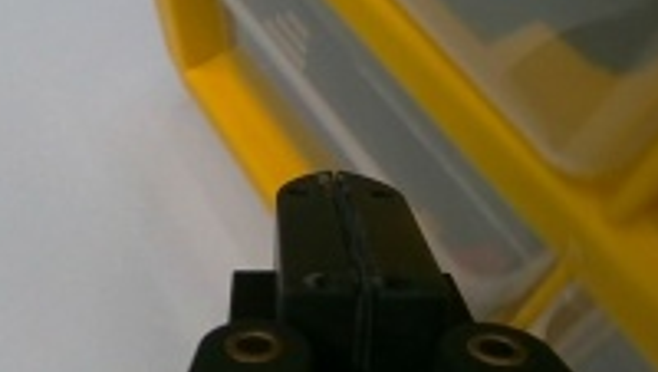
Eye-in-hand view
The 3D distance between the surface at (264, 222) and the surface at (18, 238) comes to 79 mm.
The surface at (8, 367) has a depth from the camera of 202 mm.
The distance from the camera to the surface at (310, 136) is 198 mm.
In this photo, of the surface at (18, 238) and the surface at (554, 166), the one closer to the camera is the surface at (554, 166).
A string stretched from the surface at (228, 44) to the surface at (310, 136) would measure 45 mm.
